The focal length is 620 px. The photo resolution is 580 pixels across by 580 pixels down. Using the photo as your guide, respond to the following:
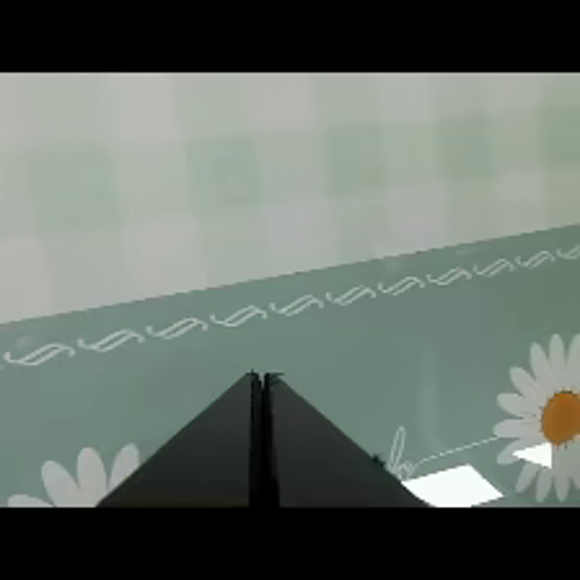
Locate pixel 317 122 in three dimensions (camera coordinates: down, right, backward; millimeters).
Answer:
(-99, 26, -346)

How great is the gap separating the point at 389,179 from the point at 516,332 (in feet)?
0.457

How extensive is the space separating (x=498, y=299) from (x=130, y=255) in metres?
0.238

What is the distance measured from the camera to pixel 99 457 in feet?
1.050

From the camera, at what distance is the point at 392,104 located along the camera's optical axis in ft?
1.187

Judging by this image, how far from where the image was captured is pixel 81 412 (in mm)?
315

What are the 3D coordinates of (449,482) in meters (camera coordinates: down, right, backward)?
(0.119, 0.117, -0.405)

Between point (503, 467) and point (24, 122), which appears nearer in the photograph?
point (24, 122)

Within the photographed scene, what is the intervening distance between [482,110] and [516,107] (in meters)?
0.026

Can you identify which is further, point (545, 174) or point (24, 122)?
point (545, 174)

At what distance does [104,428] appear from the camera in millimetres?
320

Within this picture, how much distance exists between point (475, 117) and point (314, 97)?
11.0 cm

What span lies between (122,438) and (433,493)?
205 millimetres

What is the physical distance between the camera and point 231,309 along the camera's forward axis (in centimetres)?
33.9

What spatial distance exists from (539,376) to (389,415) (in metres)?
0.119

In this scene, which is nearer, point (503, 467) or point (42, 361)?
point (42, 361)

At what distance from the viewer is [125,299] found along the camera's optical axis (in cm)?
31.7

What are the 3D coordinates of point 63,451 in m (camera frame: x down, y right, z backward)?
(0.077, -0.104, -0.314)

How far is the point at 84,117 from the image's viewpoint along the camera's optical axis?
11.81 inches

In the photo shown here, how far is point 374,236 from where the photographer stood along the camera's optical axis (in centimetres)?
36.7

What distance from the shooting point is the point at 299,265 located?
0.351 metres
